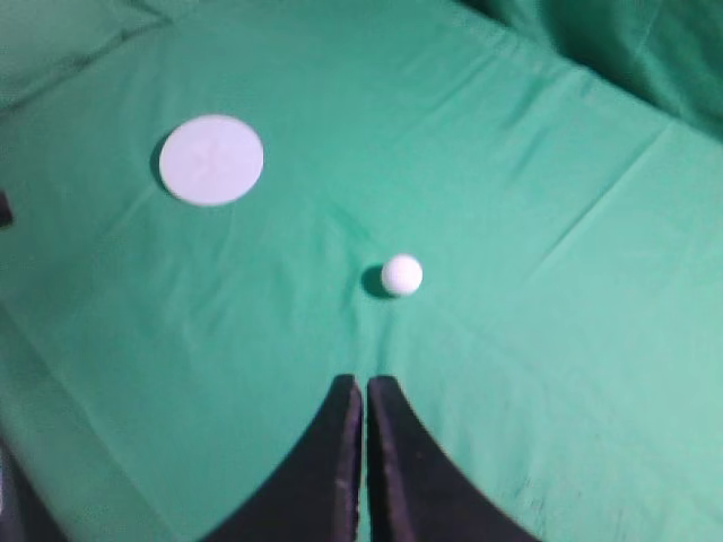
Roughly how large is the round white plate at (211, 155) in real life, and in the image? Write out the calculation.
Physical size ≈ 12.4 cm
Opposite edges: (159, 159), (262, 159)
Size in pixels = 262 − 159 = 103 px
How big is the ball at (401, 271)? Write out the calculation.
Physical size ≈ 4.1 cm
Opposite edges: (401, 254), (401, 295)
Size in pixels = 295 − 254 = 41 px
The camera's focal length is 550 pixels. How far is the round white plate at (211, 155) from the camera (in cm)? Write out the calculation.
Depth = focal length × physical size / size in pixels = 550 × 12.4 / 103 = 66.2 cm
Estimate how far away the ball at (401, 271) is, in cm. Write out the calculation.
Depth = focal length × physical size / size in pixels = 550 × 4.1 / 41 = 55.0 cm
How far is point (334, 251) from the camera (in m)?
0.604
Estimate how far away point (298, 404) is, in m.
0.522
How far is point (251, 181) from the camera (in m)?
0.655
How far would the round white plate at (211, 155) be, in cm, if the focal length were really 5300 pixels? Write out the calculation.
Depth = focal length × physical size / size in pixels = 5300 × 12.4 / 103 = 638.1 cm
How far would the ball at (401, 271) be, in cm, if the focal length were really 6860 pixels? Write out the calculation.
Depth = focal length × physical size / size in pixels = 6860 × 4.1 / 41 = 686.0 cm
